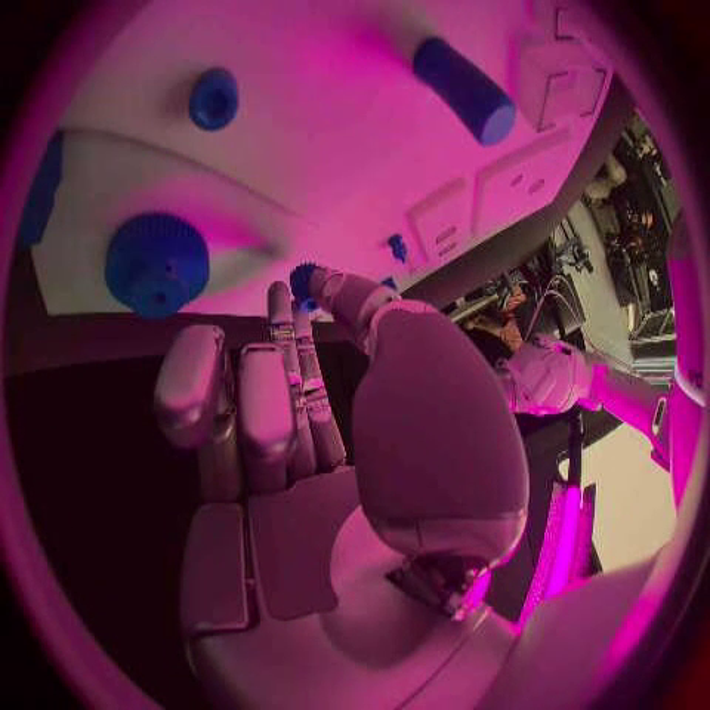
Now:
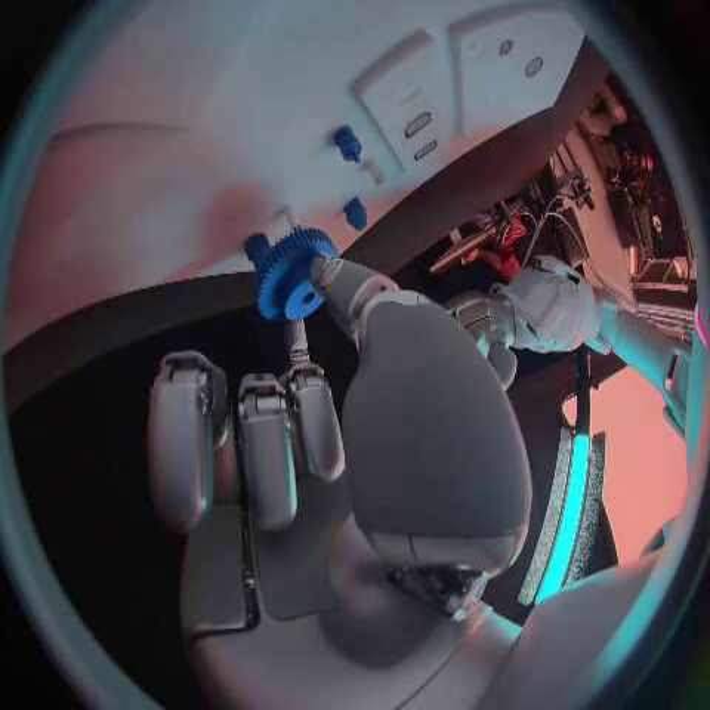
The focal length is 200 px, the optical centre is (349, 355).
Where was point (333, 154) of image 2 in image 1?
[386, 251]
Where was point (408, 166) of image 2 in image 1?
[433, 259]
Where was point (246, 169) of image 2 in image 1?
[328, 253]
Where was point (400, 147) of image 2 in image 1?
[430, 248]
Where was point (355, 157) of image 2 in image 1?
[402, 257]
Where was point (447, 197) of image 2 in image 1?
[459, 275]
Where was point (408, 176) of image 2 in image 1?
[432, 264]
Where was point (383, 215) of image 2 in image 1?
[407, 289]
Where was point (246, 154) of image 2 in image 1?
[332, 245]
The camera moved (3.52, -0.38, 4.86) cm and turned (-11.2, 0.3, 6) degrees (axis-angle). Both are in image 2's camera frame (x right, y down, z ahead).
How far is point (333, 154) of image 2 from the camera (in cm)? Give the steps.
Match in image 1: (386, 251)
Lens distortion: too large to triangulate
Depth by eye ≈ 11.6 cm
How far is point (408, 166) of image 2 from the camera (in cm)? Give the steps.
Match in image 1: (433, 259)
Lens distortion: too large to triangulate
Depth by eye ≈ 15.4 cm
